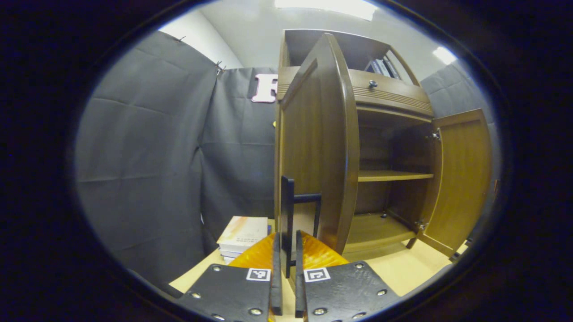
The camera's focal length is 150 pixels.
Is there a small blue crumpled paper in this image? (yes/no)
no
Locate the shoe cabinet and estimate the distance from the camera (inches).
x=389, y=96, 13.4 inches
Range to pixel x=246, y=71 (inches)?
42.1
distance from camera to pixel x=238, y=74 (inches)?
41.3
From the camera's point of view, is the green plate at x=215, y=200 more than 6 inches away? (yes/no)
no green plate visible
